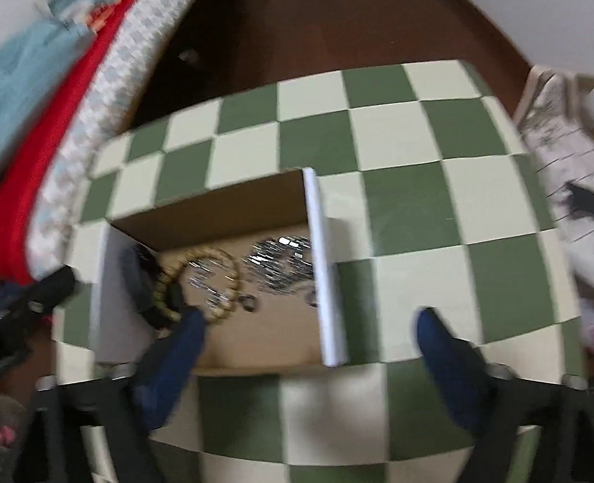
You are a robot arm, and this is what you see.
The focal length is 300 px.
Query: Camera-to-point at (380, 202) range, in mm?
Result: 235 mm
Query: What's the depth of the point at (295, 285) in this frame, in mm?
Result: 227 mm
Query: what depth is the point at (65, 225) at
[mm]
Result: 360 mm
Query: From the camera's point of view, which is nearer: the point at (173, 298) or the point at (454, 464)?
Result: the point at (454, 464)
